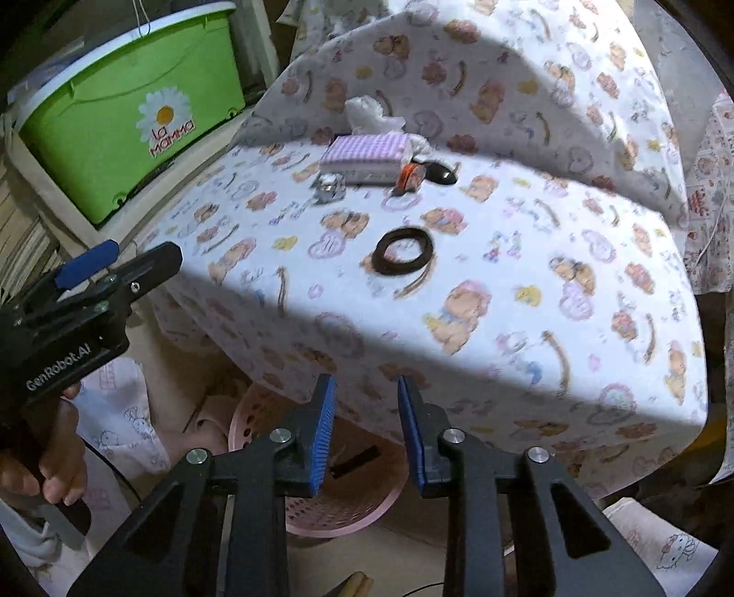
From the lens, the spot at pixel (159, 215) is about 0.338 metres away.
The spot at pixel (446, 491) is at a depth of 0.062 metres.
The distance between the lens and the spot at pixel (145, 160) is 0.306 metres.
The spot at pixel (145, 160) and the spot at pixel (441, 436) are 0.532 metres apart.
Measured from the camera, the spot at pixel (450, 264) is 0.168 metres away.
The camera is separated from the spot at pixel (455, 200) by 0.204 metres.
Between the spot at pixel (479, 359) and the spot at pixel (441, 436), the lens is nearest to the spot at pixel (441, 436).
Measured point to point, the spot at pixel (446, 491) and the spot at pixel (450, 264) are 0.134 metres apart.
